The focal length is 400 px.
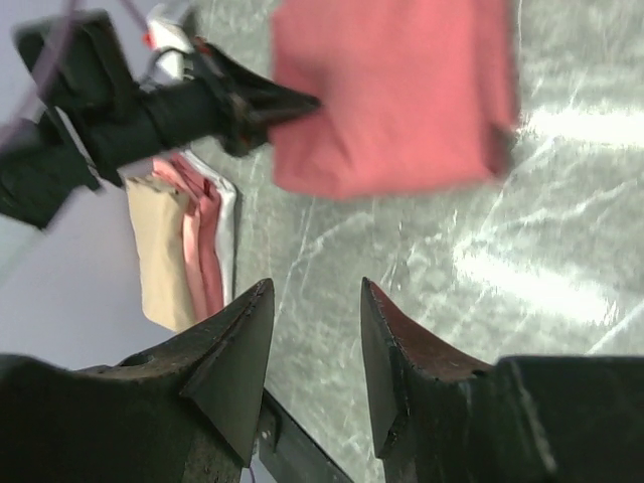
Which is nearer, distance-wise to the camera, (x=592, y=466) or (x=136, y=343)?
(x=592, y=466)

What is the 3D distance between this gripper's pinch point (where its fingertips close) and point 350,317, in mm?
285

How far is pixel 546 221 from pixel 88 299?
763mm

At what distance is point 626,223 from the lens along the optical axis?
0.739ft

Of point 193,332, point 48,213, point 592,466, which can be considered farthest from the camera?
point 48,213

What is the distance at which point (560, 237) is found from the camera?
253mm

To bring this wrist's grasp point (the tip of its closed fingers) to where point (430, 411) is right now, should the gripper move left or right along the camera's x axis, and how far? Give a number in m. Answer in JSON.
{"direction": "right", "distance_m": 0.018}

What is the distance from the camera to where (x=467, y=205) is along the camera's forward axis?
0.303 meters

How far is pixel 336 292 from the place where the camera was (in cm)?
43.9

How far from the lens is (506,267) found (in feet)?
0.932

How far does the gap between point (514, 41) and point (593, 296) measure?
0.173 metres

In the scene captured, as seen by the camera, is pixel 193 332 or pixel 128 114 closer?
pixel 193 332

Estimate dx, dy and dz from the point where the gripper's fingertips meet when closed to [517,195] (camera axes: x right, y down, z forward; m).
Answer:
(0.135, -0.049, 0.123)

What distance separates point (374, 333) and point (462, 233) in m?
0.230

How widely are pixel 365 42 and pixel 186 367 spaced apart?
0.329 metres

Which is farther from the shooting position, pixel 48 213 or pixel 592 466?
pixel 48 213

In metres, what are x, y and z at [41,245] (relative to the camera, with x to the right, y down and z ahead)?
(-0.483, 0.009, 0.656)

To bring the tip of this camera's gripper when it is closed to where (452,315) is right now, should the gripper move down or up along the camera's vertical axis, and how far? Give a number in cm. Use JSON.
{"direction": "down", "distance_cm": 4.4}

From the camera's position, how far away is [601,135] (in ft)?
0.754

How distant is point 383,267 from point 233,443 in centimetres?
29.7

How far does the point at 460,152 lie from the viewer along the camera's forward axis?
28.1 cm

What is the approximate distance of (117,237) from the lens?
28.66 inches

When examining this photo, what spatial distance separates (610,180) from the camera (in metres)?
0.229

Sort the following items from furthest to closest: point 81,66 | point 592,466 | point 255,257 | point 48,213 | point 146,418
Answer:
point 255,257 > point 48,213 > point 81,66 > point 146,418 > point 592,466

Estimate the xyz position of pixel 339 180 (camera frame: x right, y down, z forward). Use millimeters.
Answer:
(9, -54, 361)

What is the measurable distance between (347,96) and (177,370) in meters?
0.329

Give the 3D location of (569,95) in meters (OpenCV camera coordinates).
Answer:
(0.147, -0.089, 0.241)
